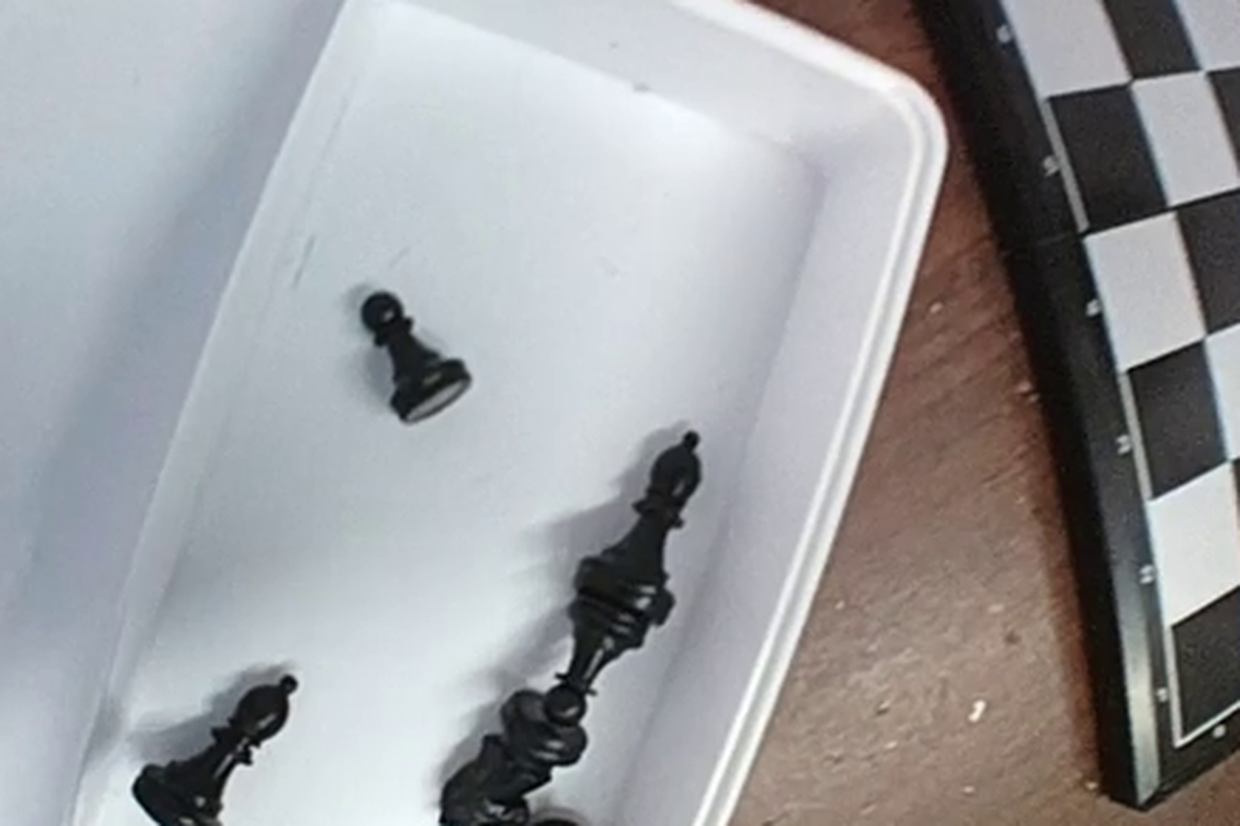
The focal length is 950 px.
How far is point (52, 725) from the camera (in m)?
0.170
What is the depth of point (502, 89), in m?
0.181
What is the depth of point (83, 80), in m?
0.172
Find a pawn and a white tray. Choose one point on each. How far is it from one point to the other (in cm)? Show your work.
Pawn: pixel (426, 380), depth ≈ 16.6 cm
White tray: pixel (9, 120), depth ≈ 17.0 cm
Difference in the image plane ≈ 10.2 cm
Depth difference = 17.0 − 16.6 = 0.4 cm
Straight-line distance = √(difference in the image plane² + depth difference²) = √(10.2² + 0.4²) = 10.2 cm
